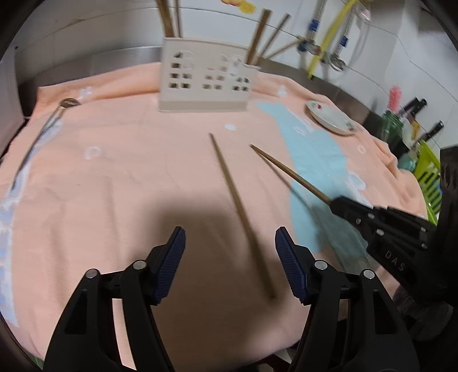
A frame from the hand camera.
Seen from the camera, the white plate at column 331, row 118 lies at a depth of 49.5 centimetres.
